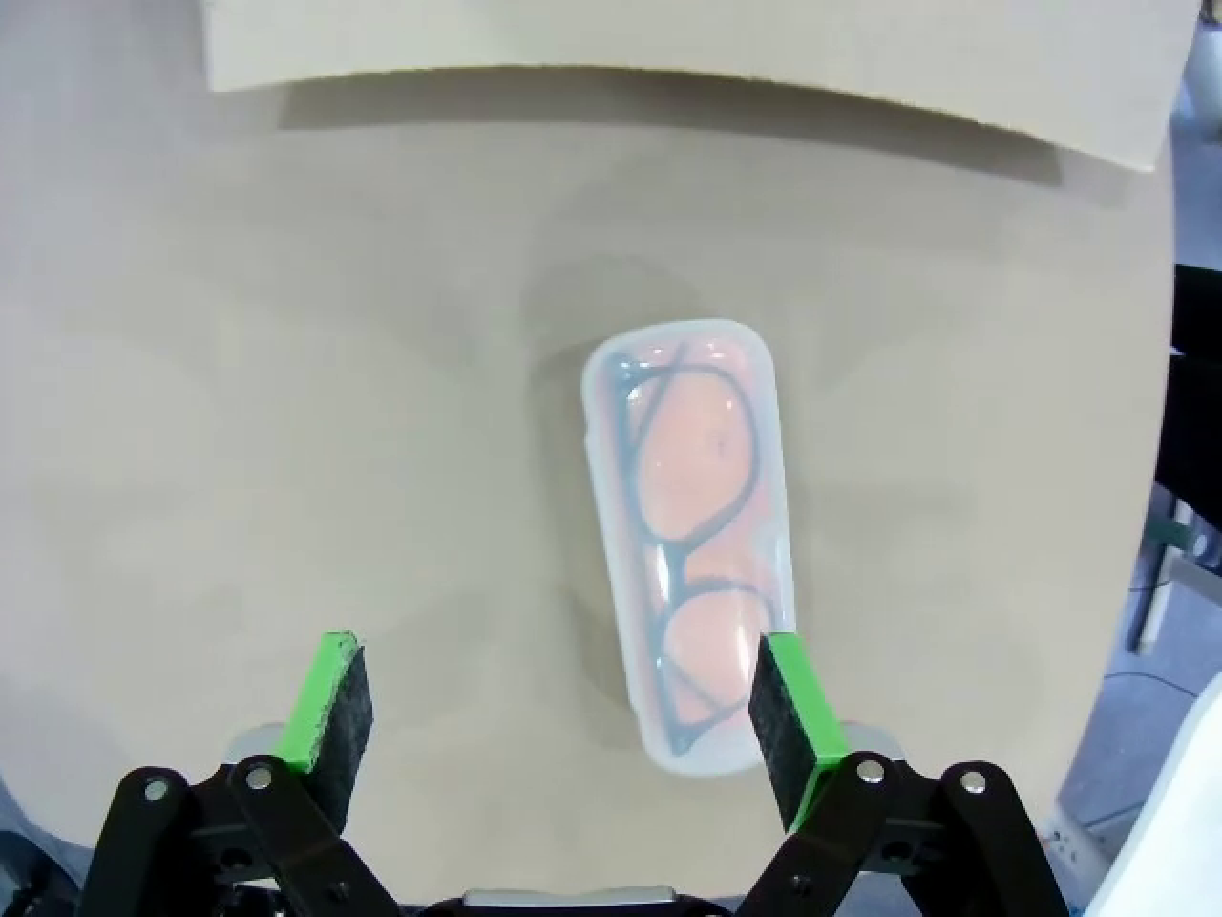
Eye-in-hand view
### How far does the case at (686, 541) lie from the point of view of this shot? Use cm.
24.8 cm

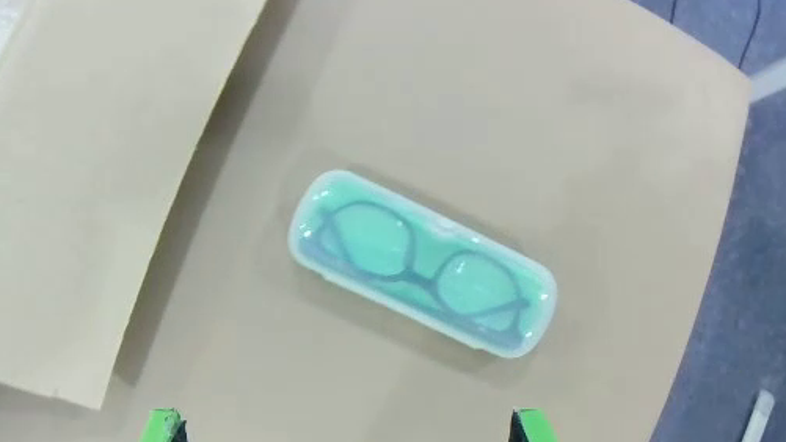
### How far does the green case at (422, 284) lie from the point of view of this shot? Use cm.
32.8 cm

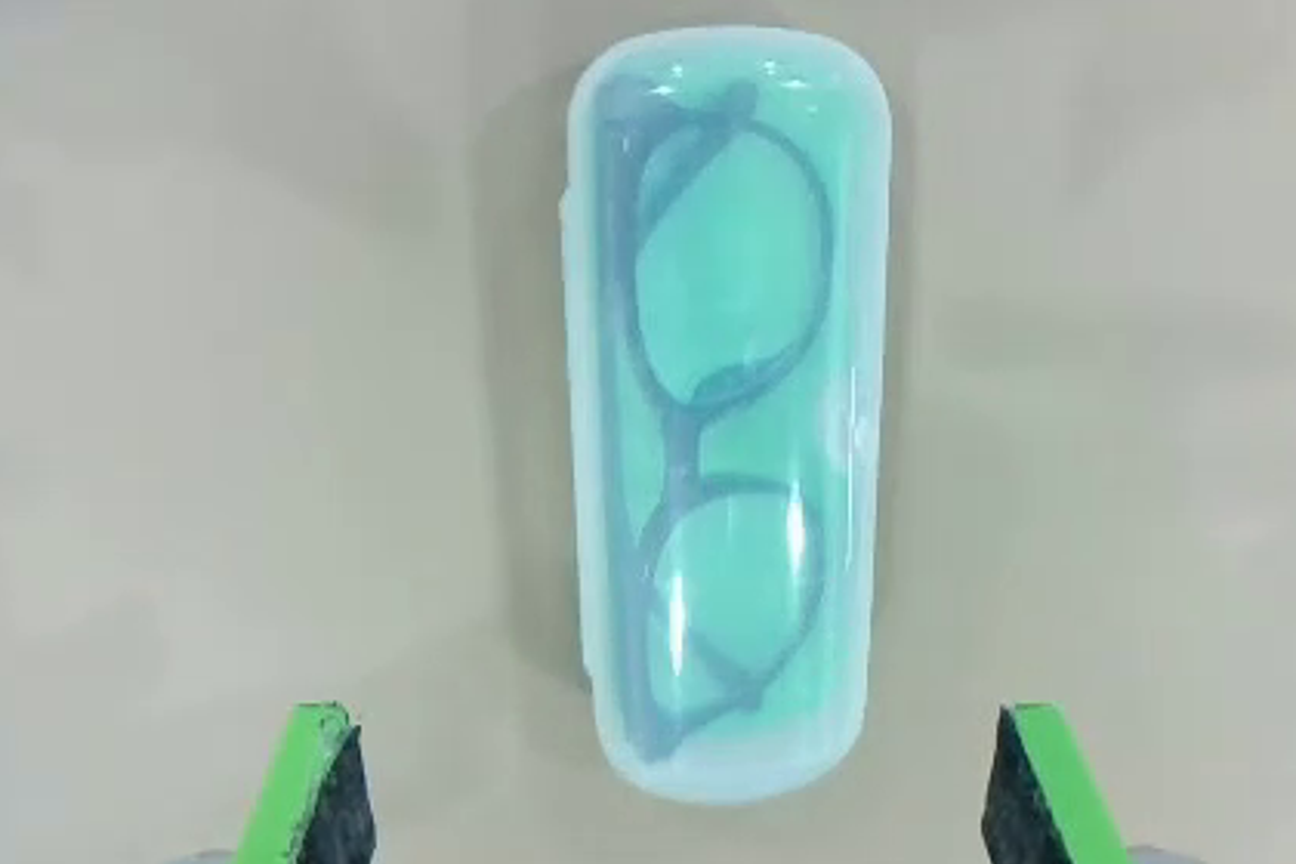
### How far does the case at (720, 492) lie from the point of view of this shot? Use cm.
22.6 cm

